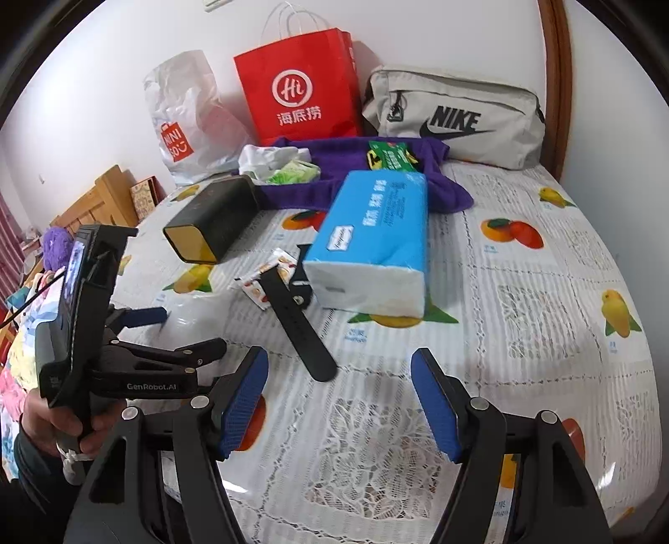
<question>Which has more distance from the camera: the spot at [529, 261] or the spot at [347, 480]?</question>
<answer>It would be the spot at [529, 261].</answer>
<question>Range to the spot at [434, 456], in m?</question>
<answer>0.127 metres.</answer>
<question>What distance is the spot at [238, 224] from the camera at, in m?</question>
<answer>It's about 0.318 metres away.</answer>
<question>Depth comparison between the spot at [382, 234] and the spot at [388, 484]: which is farther?</question>
<answer>The spot at [382, 234] is further.</answer>
<question>How far is it from the spot at [238, 224] over to the spot at [434, 456], in m?</question>
<answer>Close to 0.330 metres.</answer>
<question>How far is the spot at [347, 480] from the spot at [388, 484], in m?</question>
<answer>Approximately 0.025 metres.</answer>
